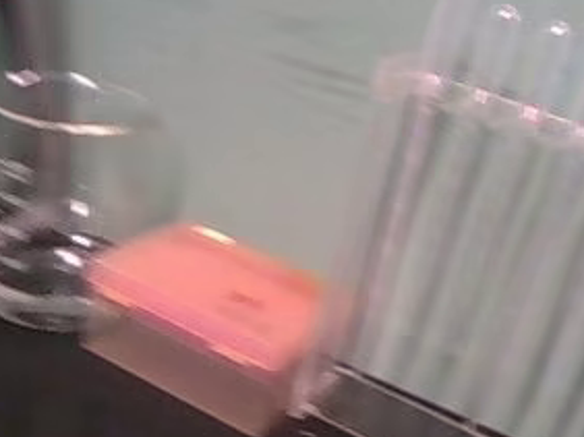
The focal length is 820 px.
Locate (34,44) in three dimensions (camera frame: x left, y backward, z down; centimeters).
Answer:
(14.1, -47.3, -9.4)

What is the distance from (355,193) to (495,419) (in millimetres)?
147

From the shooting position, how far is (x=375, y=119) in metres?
0.431

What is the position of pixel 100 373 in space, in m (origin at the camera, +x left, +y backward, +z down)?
(0.098, -0.424, 0.081)

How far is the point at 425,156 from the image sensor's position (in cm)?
41.7

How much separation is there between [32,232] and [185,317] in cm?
9.3

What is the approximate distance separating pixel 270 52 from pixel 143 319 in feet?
0.516

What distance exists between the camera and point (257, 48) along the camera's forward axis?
0.454m

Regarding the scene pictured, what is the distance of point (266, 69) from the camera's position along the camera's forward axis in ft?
1.493

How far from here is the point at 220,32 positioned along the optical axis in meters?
0.463

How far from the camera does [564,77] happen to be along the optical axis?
37.7 centimetres

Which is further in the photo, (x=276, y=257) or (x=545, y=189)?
(x=276, y=257)

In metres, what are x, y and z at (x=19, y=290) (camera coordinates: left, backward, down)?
(0.142, -0.440, 0.039)

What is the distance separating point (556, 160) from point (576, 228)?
3.5cm

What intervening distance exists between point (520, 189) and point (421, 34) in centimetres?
9.1

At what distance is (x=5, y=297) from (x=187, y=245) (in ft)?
0.324

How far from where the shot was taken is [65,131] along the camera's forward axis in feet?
1.316

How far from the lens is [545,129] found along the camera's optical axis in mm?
378

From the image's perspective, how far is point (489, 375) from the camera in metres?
0.432
